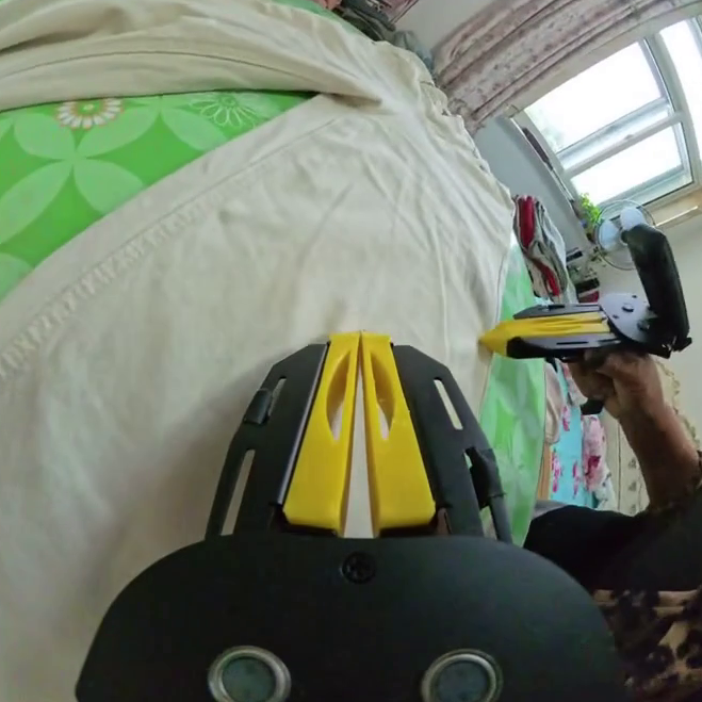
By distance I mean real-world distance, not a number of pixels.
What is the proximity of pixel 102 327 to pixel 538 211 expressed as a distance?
146.2 cm

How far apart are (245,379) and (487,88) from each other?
7.250 feet

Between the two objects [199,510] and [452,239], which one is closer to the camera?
[199,510]

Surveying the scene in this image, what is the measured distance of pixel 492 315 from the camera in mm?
346

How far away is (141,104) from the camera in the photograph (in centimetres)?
13.9

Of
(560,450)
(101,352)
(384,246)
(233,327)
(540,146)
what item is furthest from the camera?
(540,146)

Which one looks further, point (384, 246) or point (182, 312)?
point (384, 246)

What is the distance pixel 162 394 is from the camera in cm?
12.6

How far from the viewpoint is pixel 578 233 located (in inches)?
93.67

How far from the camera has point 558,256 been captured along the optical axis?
3.569ft

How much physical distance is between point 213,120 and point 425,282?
22.8cm

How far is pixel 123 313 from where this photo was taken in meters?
0.120

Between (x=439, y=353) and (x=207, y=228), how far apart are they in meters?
0.203

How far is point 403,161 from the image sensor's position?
1.016 ft

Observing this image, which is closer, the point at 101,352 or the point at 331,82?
the point at 101,352

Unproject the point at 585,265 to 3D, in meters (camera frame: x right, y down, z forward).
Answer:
(2.558, -0.899, 2.596)

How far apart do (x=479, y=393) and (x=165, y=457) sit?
273 mm

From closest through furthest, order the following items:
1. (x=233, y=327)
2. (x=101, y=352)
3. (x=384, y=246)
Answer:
(x=101, y=352), (x=233, y=327), (x=384, y=246)

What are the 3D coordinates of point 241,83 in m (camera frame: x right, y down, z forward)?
(-0.097, -0.236, 0.190)

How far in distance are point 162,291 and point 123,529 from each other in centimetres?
11.8

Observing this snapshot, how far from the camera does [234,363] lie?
0.495 ft

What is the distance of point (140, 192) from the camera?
134 mm

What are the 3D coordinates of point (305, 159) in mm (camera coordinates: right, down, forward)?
(-38, -158, 216)
